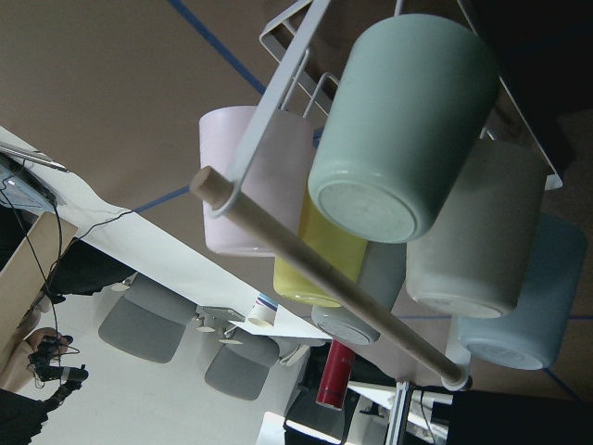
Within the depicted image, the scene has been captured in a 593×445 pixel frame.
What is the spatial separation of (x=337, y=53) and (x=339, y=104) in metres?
0.144

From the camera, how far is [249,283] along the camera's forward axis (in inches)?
31.91

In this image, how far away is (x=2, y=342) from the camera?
1074mm

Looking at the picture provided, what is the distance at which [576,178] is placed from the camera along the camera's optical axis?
0.345 m

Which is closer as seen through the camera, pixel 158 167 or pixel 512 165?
pixel 512 165

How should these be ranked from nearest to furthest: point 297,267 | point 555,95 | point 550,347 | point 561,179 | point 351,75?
1. point 351,75
2. point 297,267
3. point 550,347
4. point 555,95
5. point 561,179

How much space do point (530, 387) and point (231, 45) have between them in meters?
0.834

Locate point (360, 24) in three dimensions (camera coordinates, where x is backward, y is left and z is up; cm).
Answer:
(-29.0, -4.3, 13.5)

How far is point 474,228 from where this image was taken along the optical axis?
0.720ft

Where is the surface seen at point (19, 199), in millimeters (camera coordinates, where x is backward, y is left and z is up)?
(-1040, 671, 61)

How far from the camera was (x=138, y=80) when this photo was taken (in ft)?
1.355

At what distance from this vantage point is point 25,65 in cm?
44.8

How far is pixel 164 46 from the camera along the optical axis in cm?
36.6

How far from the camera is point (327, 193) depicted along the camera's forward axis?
0.186 m

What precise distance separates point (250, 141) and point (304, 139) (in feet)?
0.243

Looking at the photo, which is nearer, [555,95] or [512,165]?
[512,165]

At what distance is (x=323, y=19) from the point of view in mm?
296

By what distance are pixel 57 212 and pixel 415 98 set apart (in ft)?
3.478

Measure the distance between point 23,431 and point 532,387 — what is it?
116.1cm

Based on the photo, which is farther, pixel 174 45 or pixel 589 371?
pixel 589 371

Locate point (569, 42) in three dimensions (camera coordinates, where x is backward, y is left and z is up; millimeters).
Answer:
(-257, -163, 110)

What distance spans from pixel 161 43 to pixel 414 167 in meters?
0.284

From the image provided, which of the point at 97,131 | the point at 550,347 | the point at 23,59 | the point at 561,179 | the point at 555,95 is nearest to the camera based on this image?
the point at 550,347
